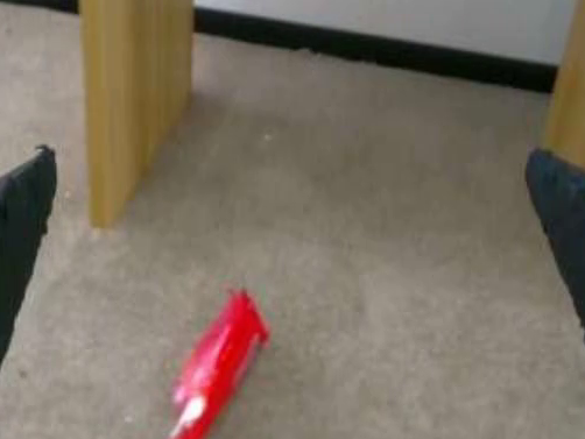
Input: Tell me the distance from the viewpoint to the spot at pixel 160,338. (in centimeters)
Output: 61.5 cm
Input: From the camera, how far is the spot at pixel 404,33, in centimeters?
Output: 122.2 cm
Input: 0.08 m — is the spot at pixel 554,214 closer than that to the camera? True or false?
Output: False
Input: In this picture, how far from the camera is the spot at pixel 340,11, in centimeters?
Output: 122.1 cm
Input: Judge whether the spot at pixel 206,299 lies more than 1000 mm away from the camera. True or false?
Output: False
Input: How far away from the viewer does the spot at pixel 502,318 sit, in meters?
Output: 0.705 m
